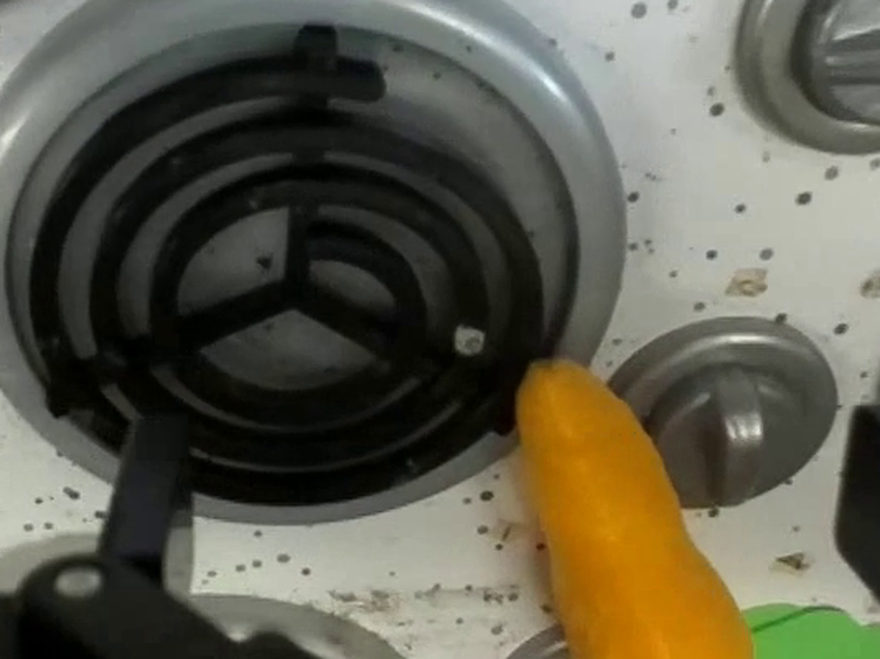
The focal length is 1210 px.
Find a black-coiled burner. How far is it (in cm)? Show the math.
Position in the image: (396, 216)
Edge pixels: (47, 389), (498, 189)
Apparent span = √((498 - 47)² + (389 - 189)²) = 493 px
True span ≈ 9.8 cm
Depth = focal length · true span / apparent span = 1210 · 9.8 / 493 = 24.1 cm
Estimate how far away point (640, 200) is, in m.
0.232
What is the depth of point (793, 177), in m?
0.228
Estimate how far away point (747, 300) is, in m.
0.245
